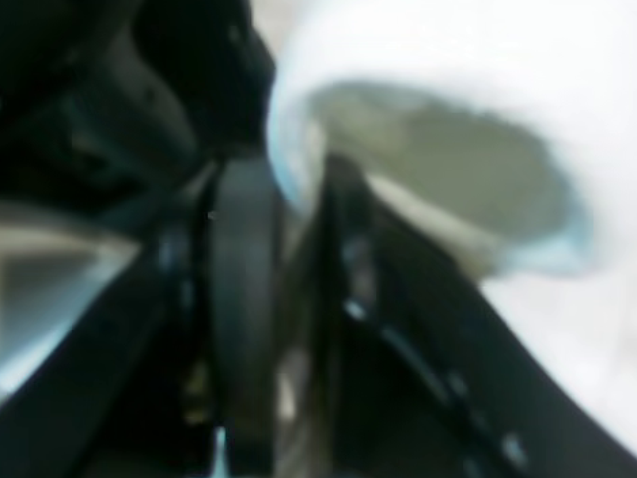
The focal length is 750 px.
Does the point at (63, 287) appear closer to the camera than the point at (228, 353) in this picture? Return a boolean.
false

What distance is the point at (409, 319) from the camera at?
8.2 cm

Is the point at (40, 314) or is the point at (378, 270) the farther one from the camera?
the point at (40, 314)

